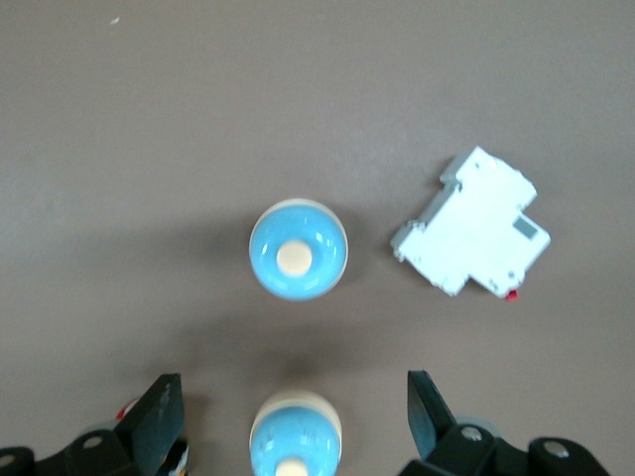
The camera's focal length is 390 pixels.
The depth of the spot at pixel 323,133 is 9.7 inches.
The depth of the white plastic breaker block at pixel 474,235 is 8.5 inches.
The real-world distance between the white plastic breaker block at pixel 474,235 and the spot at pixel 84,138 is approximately 10.0 inches.
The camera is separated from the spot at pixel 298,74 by 9.5 inches.
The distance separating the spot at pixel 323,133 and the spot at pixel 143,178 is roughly 4.8 inches.
